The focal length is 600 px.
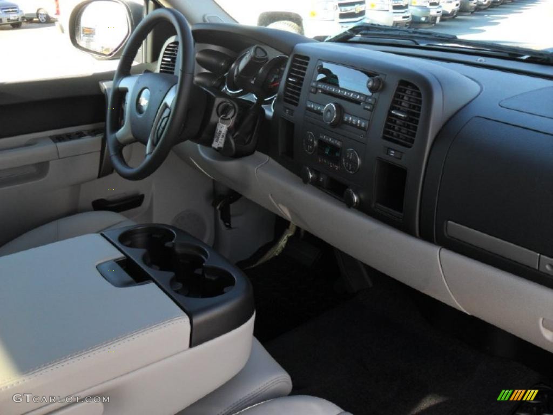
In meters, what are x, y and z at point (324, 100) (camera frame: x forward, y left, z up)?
(1.74, -0.14, 0.31)

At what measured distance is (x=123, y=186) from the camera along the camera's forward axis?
2.51m

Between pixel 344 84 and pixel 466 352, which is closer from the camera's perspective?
pixel 344 84

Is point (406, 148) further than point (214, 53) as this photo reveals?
No

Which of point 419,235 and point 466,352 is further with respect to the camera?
point 466,352

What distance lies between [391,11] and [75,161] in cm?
148

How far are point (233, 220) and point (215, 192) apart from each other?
0.16 meters

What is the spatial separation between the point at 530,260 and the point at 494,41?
3.04 ft

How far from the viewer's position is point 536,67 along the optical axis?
1740 mm

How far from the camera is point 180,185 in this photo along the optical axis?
8.81 feet

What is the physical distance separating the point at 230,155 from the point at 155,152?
0.38 metres

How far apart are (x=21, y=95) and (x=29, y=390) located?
1.51m

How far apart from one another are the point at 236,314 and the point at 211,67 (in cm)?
119

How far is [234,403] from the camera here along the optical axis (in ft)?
4.28

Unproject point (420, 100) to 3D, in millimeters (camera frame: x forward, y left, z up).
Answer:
(1479, -355, 262)

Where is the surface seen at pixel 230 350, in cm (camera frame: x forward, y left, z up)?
(130, 10, -31)

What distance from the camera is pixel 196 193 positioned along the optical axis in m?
2.74

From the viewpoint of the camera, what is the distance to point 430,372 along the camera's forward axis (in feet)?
7.21

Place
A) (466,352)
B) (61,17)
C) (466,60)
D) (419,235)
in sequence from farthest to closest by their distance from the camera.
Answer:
1. (61,17)
2. (466,352)
3. (466,60)
4. (419,235)

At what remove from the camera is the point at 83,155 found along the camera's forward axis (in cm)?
236

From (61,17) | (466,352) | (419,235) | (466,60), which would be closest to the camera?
(419,235)

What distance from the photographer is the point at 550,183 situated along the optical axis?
4.10 feet

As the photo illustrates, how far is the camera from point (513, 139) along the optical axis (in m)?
1.34
